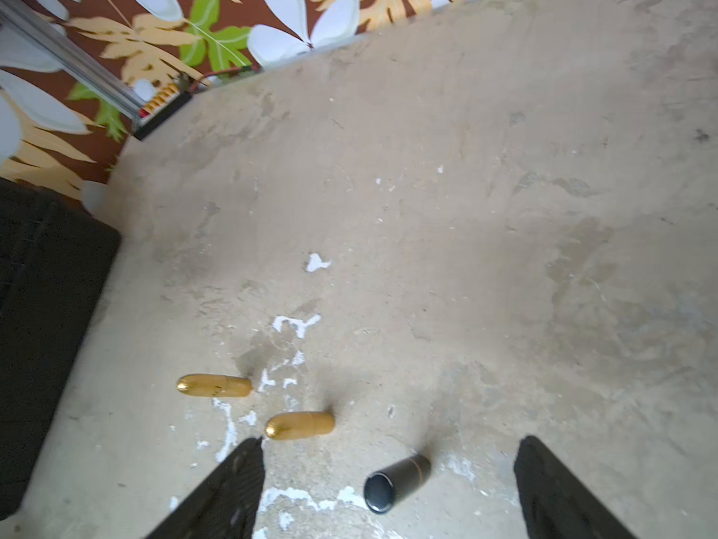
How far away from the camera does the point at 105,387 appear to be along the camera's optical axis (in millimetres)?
466

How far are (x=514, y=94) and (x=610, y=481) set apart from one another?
321mm

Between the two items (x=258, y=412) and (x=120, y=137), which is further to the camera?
(x=120, y=137)

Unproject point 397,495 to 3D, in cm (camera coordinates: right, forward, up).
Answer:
(2.2, 17.6, -11.9)

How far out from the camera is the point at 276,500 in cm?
29.2

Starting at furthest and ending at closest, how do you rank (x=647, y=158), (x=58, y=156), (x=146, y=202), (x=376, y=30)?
(x=58, y=156) > (x=146, y=202) > (x=376, y=30) > (x=647, y=158)

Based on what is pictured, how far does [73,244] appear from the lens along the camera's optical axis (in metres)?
0.519

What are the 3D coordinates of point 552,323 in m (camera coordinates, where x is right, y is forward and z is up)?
(0.150, 0.232, -0.039)

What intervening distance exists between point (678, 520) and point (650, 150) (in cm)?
24.3

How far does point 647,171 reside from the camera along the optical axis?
0.234m

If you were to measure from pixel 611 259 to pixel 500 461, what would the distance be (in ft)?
0.539

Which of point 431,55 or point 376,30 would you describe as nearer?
point 431,55

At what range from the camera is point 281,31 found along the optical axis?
541mm

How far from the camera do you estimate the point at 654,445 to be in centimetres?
18.2

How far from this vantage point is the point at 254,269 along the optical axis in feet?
1.337

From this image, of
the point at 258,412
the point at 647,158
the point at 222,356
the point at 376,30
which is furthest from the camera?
the point at 376,30

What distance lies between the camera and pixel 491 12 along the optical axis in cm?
36.9

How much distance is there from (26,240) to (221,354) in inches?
12.89

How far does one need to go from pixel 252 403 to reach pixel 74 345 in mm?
364

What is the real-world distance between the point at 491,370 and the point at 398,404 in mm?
82

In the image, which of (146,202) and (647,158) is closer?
(647,158)

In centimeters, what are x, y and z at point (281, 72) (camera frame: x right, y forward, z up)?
(-12.2, 53.5, 29.8)

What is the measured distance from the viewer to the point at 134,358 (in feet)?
1.509
